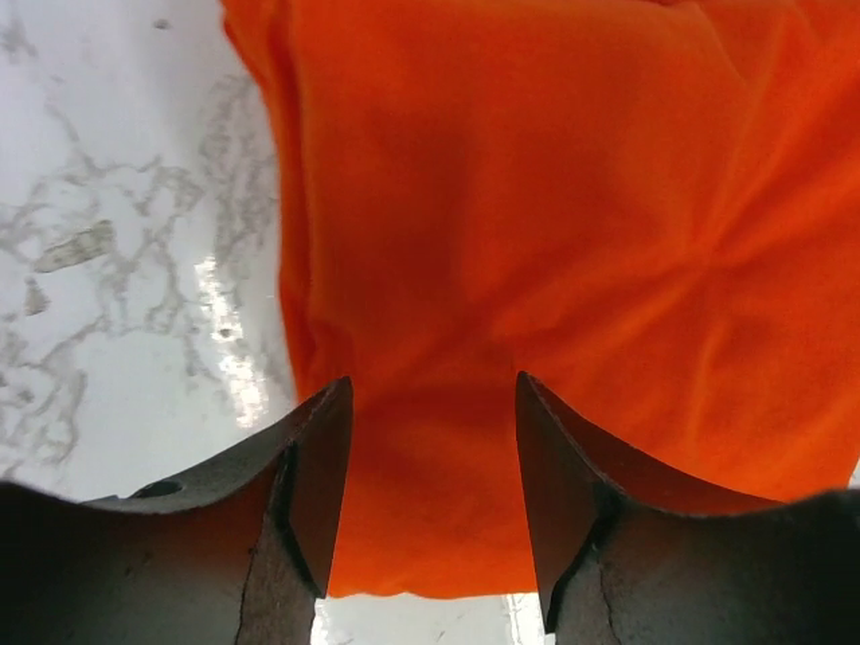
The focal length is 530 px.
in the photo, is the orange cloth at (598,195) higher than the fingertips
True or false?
True
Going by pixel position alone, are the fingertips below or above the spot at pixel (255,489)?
Above
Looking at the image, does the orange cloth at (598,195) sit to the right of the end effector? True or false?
True
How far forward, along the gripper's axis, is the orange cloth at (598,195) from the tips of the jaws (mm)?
40
